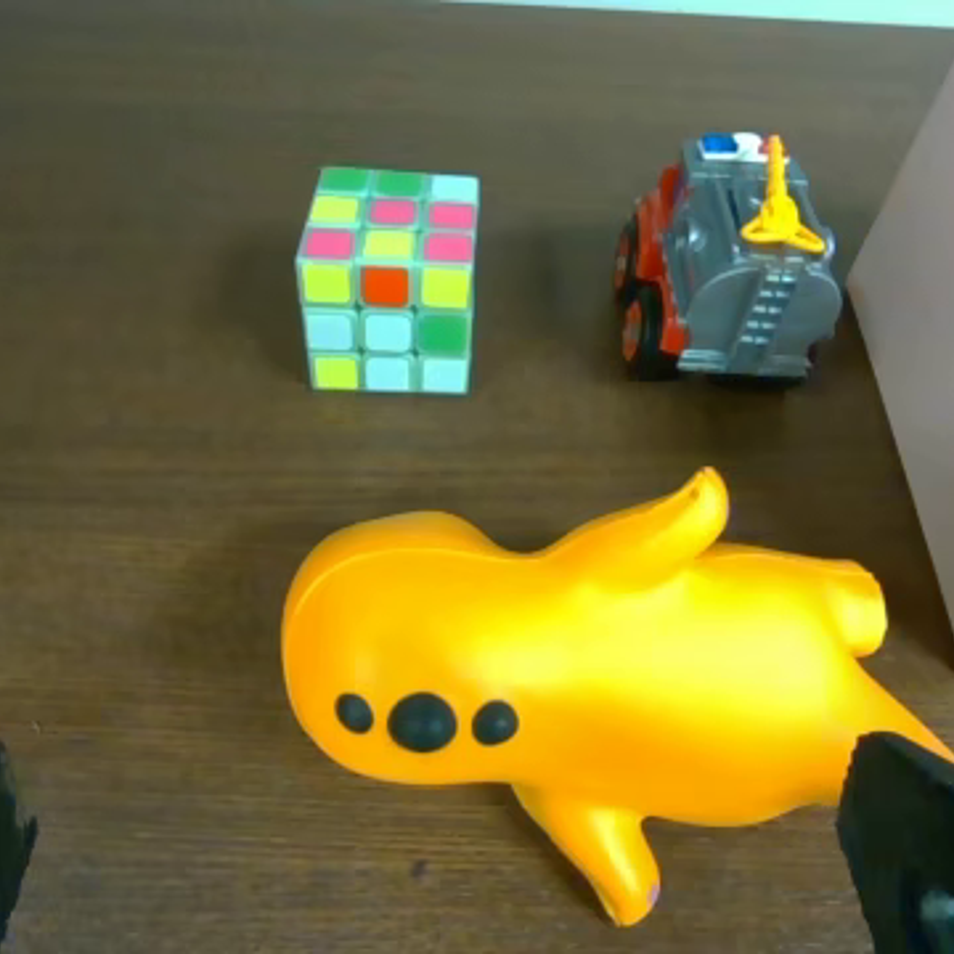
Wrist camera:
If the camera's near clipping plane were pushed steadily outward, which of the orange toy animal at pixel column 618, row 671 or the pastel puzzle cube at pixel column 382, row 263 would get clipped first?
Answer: the orange toy animal
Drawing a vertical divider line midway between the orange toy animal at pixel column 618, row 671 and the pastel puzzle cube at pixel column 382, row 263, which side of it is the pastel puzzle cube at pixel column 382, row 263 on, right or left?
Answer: left
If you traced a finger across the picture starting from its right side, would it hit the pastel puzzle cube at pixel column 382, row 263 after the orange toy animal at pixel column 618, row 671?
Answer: yes
